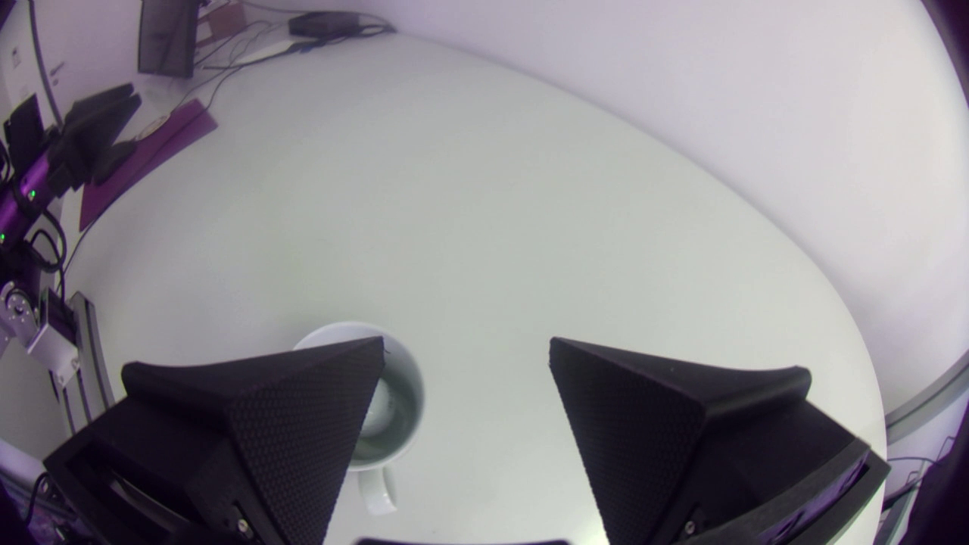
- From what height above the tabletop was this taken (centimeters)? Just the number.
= 27.3
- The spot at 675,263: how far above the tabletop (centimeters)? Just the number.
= 0.0
